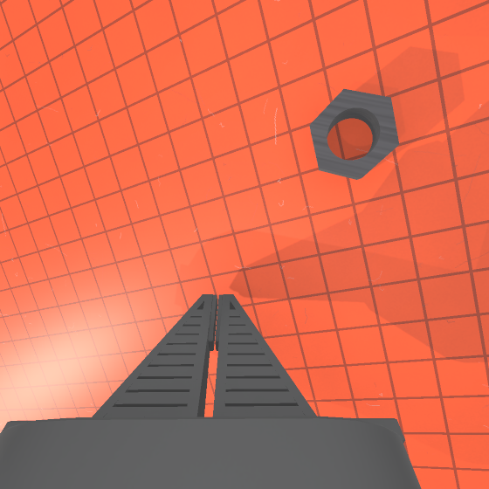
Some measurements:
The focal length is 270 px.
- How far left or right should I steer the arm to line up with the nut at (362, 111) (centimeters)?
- Right by 5.2 cm
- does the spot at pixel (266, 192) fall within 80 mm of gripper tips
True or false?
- True
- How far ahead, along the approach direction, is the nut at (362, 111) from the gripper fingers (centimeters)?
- 1.6 cm
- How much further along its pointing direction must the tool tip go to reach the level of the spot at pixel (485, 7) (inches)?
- 1.2 in
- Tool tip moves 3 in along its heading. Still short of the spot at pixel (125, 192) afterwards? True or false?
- False
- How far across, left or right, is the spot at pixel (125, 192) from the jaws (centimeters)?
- Left by 4.7 cm
